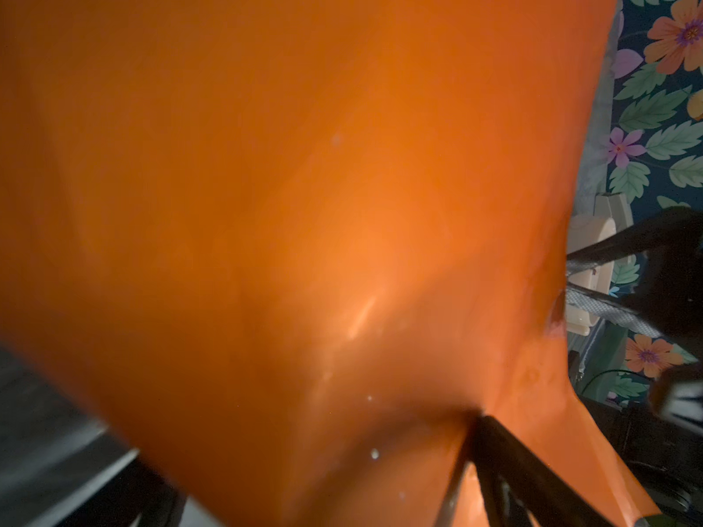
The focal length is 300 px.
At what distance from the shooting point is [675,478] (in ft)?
1.051

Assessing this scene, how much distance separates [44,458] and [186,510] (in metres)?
0.047

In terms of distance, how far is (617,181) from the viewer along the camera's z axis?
537mm

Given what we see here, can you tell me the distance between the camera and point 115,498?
2.42 inches

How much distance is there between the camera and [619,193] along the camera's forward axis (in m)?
0.527

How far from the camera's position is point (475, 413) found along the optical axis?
9.7 cm

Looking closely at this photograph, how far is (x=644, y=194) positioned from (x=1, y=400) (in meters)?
0.753

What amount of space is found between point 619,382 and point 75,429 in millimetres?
951

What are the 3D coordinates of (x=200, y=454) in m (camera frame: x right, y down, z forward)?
(-0.044, 0.052, 0.084)

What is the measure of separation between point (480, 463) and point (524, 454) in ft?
0.061

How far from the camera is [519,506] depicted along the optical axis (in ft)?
0.244

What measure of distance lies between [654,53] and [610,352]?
1.600ft

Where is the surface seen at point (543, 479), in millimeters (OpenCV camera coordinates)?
(44, 47, 70)

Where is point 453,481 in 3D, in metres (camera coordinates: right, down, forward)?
(0.031, 0.062, 0.090)

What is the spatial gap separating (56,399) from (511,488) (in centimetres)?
12.2

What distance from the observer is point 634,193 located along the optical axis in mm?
531

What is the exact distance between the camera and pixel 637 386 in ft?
2.216

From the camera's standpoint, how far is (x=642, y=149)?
0.499 metres
